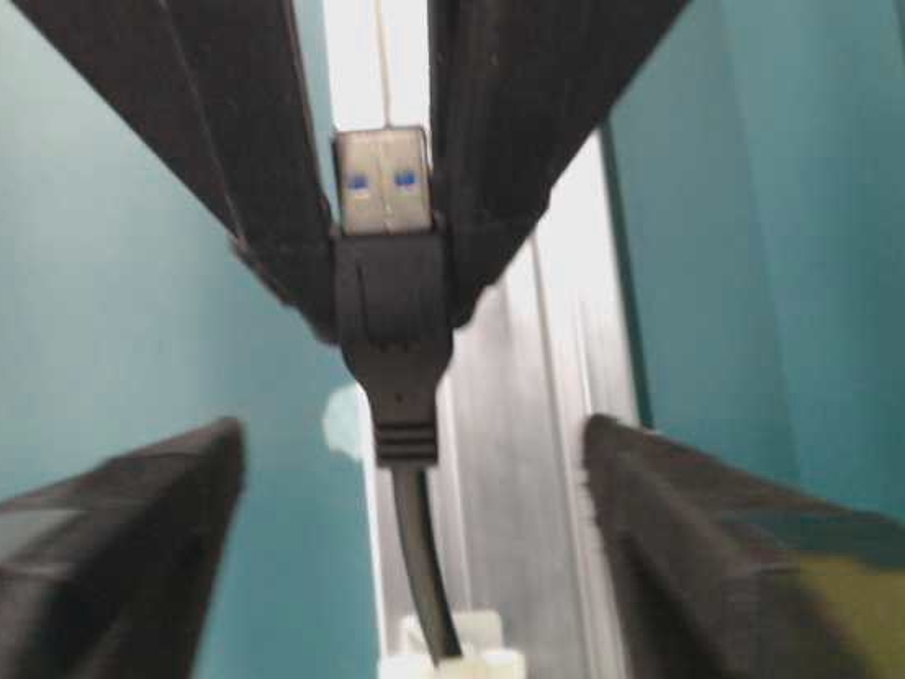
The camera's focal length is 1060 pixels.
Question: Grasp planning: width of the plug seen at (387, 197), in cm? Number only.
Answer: 1.3

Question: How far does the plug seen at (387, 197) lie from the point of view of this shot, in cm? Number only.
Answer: 14.7

